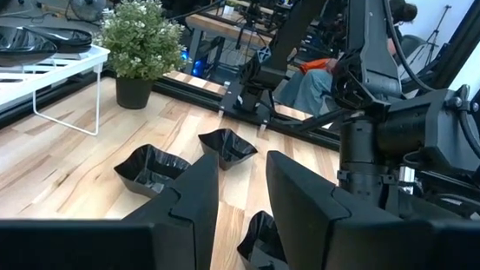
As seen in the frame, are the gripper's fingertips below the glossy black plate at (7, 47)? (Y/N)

Y

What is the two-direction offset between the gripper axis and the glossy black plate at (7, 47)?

0.257m to the left; 0.021m up

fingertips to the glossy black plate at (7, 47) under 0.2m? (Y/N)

N

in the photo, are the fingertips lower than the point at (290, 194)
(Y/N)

N

